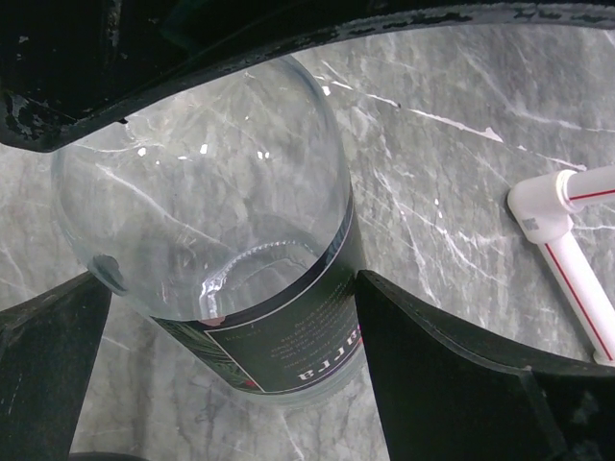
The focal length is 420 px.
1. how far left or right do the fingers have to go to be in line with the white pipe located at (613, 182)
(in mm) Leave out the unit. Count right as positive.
250
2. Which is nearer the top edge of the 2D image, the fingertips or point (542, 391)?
the fingertips
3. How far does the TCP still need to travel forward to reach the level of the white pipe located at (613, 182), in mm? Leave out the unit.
120
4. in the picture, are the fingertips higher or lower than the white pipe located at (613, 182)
lower
